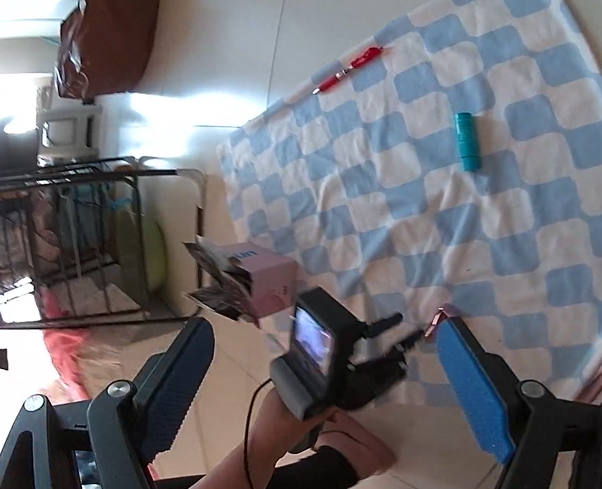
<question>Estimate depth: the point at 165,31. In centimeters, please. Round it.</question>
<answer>90cm</answer>
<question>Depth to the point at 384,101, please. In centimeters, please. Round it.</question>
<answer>41cm</answer>
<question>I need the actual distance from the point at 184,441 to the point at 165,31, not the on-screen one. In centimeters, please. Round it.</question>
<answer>156cm</answer>
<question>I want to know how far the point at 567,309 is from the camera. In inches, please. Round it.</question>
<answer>11in</answer>
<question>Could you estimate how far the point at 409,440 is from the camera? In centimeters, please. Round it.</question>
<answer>47cm</answer>
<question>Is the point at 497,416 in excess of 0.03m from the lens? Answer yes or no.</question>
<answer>Yes</answer>
